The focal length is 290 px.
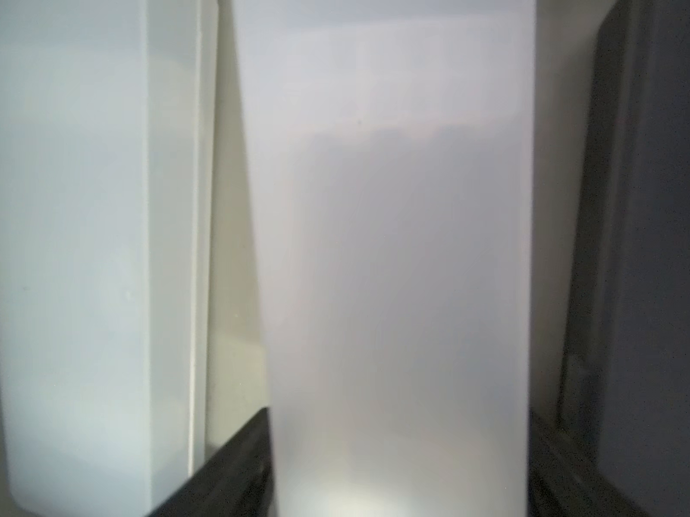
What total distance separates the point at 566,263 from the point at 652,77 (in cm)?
4.8

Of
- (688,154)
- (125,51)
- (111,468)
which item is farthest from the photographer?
(111,468)

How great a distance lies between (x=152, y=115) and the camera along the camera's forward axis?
0.314 feet

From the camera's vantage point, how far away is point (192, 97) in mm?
101

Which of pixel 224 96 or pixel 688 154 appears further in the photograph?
pixel 224 96

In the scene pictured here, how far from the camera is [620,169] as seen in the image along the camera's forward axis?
62 mm

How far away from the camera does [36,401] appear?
0.124 m

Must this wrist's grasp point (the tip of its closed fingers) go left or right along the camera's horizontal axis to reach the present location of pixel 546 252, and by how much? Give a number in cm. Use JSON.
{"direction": "right", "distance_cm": 5.2}

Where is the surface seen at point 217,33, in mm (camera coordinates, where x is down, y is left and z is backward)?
(-72, 43, -106)

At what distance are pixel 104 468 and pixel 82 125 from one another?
4.45 inches

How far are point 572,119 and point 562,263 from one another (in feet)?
0.134

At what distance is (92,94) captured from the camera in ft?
0.326

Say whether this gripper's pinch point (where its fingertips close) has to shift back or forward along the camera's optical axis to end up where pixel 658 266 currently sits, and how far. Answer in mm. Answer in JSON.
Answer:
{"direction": "back", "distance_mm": 36}

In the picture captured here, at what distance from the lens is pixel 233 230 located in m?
0.117

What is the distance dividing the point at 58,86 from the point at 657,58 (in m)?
0.165

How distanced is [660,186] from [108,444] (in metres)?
0.185

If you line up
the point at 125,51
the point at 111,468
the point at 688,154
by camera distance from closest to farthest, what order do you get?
1. the point at 688,154
2. the point at 125,51
3. the point at 111,468

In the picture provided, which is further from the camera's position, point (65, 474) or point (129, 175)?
point (65, 474)

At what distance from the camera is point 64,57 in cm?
10.0

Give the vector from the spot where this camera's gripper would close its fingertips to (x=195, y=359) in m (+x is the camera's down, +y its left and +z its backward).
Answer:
(-0.015, 0.068, -0.024)

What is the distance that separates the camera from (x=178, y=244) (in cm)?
10.7

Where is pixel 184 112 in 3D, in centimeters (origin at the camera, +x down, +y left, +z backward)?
(-4.4, 5.1, -10.0)

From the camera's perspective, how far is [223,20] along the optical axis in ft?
0.344

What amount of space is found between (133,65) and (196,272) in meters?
0.061

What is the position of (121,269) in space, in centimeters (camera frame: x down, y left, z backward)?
(0.3, 7.3, -10.5)

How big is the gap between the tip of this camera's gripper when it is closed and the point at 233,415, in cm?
6.9

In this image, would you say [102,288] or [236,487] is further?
[102,288]
